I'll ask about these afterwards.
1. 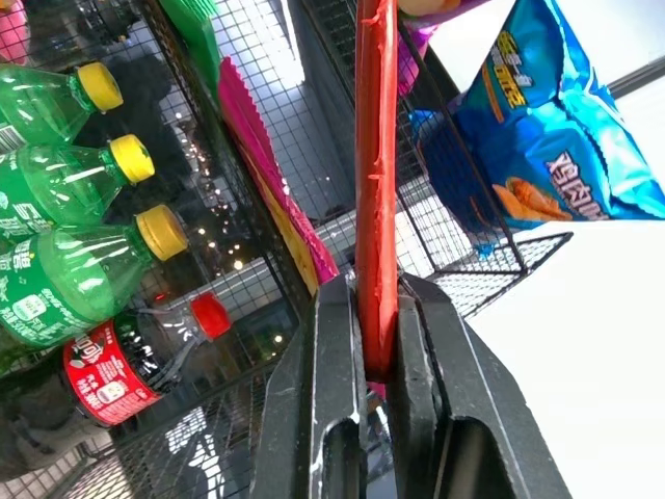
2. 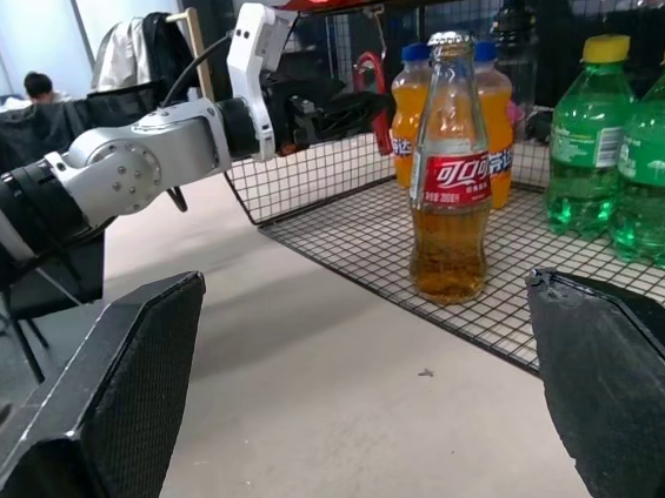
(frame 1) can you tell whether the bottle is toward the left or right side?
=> Left
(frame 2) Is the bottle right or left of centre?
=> Right
